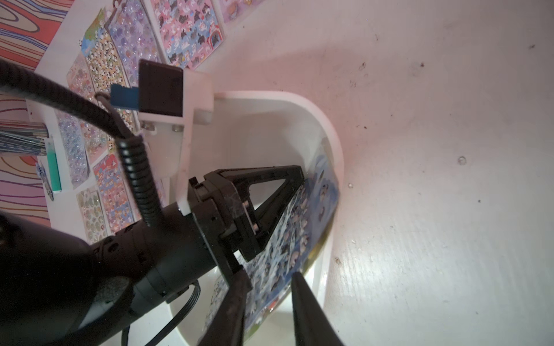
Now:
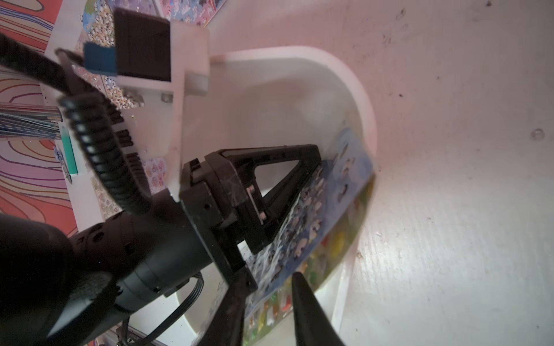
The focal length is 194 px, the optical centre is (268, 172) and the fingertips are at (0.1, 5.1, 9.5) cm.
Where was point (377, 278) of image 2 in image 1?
[354, 281]
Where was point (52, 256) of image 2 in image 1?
[82, 263]
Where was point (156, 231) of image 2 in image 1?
[164, 242]
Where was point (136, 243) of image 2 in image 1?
[147, 252]
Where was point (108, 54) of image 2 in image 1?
[131, 95]
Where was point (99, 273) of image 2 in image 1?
[117, 277]
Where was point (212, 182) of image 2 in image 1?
[218, 199]
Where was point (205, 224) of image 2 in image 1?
[211, 233]
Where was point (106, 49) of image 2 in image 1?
[130, 90]
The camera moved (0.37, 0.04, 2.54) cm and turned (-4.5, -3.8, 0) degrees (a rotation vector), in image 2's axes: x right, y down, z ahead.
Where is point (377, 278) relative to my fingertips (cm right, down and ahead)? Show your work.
In image 1: (354, 281)
Lens distortion: small, but non-square pixels can throw off triangulation
Depth ~ 16.1 cm
Right of the camera ~ 9.1 cm
Down from the camera ~ 8.2 cm
From the fingertips = (right, down, depth) - fingertips = (9.1, 8.2, 16.1) - (0.1, 5.1, 9.5) = (9.0, 3.1, 6.6) cm
Is that point where the fingertips would close? no
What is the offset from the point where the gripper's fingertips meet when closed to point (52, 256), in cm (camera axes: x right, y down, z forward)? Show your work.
In image 1: (82, 263)
Lens distortion: small
With the camera's turn undone = (82, 263) rotated by (4.5, 3.8, 0) degrees = (110, 241)
Parallax in x = 110 - 52 = 58 px
Pixels from centre = 110 - 268 = -158 px
Depth = (focal length * move right - pixels from centre * move ahead) / parallax = (194 * 0.37 - (-158) * 2.54) / 58 = (71.78 - (-401.32)) / 58 = 473.1 / 58 = 8.2 cm
Right of the camera ~ -9.1 cm
Down from the camera ~ 3.3 cm
From the fingertips = (right, down, depth) - fingertips = (-9.1, 3.3, 8.2) - (0.1, 5.1, 9.5) = (-9.2, -1.8, -1.3) cm
Is that point where the fingertips would close? no
